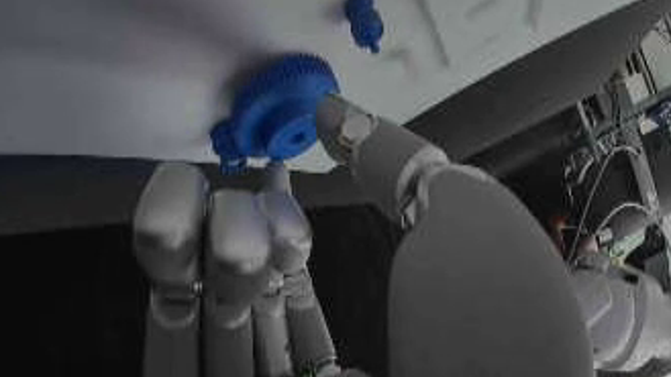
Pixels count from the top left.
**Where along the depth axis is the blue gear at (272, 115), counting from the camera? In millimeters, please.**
approx. 129 millimeters

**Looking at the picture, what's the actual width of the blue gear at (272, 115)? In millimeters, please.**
approx. 45 millimeters

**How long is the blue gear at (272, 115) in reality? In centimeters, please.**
approx. 7.7 centimeters

